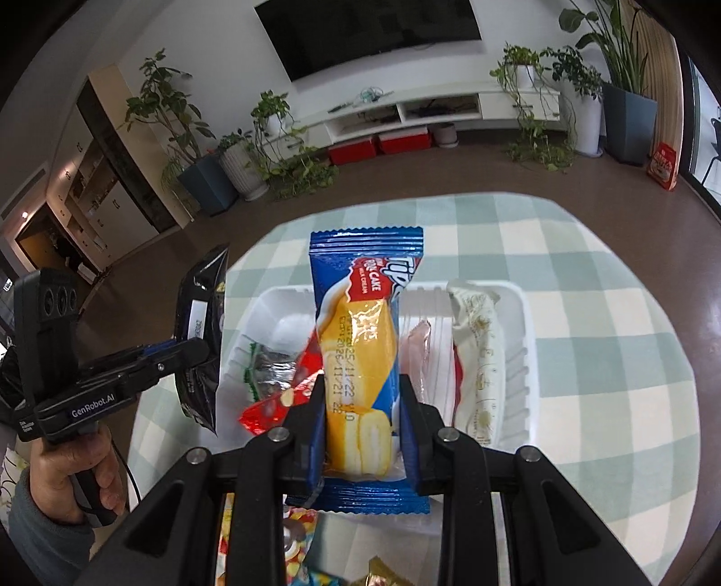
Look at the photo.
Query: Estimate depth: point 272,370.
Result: Approximately 9 inches.
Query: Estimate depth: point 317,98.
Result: Approximately 59 inches.
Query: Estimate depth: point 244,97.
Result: Approximately 57 inches.
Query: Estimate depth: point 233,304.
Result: Approximately 14 inches.
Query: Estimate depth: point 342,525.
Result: Approximately 6 inches.
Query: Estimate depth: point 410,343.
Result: Approximately 8 inches.
